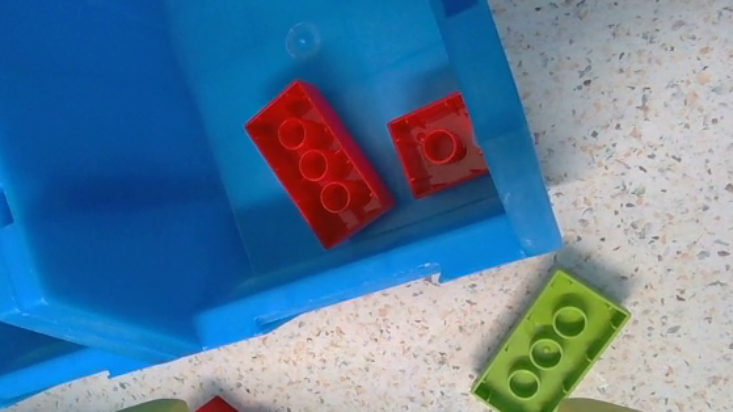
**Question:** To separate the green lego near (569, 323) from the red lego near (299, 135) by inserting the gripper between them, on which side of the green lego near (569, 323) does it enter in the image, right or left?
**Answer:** left

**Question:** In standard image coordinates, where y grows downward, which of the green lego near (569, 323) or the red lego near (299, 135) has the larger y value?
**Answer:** the green lego

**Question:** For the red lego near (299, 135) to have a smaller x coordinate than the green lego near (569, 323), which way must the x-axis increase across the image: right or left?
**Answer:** right

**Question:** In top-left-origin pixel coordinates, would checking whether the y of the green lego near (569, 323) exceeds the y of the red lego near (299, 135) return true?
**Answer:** yes

